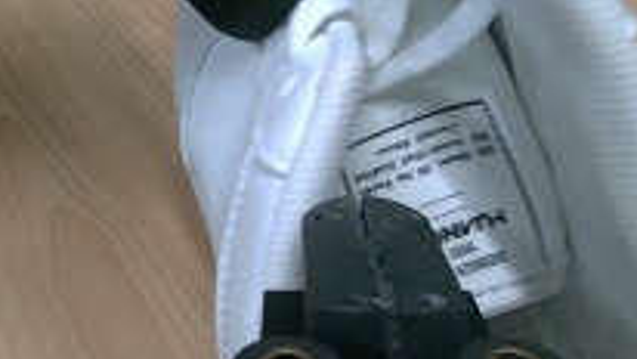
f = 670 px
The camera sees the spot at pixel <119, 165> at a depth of 239 mm.
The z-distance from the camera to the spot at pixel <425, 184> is 123 mm.
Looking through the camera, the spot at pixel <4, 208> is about 239 mm away.
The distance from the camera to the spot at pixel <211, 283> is 204 mm.
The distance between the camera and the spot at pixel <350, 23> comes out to 130 mm.
